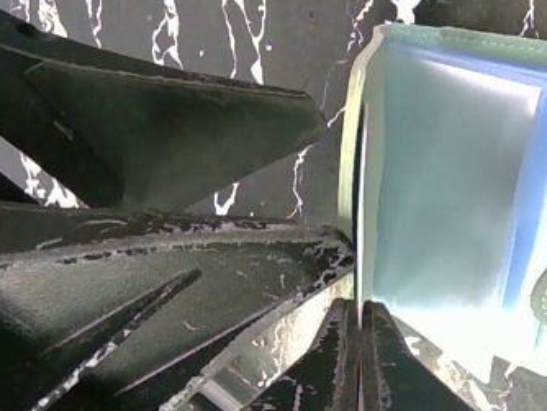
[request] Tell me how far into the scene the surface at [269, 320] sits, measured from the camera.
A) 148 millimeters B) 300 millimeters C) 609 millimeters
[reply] A
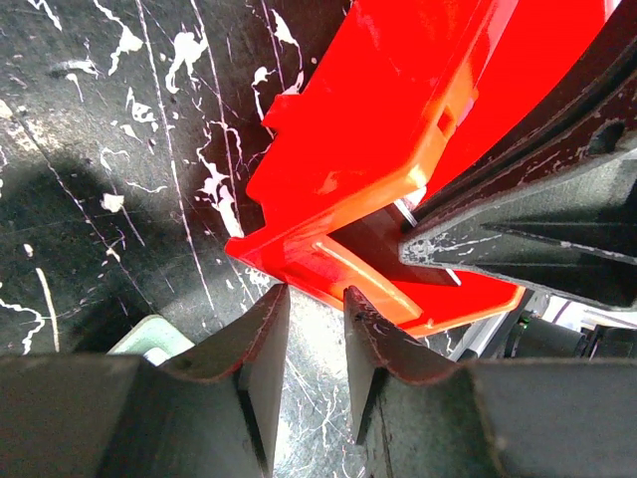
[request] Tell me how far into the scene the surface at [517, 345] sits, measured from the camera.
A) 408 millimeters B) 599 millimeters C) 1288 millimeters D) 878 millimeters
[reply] A
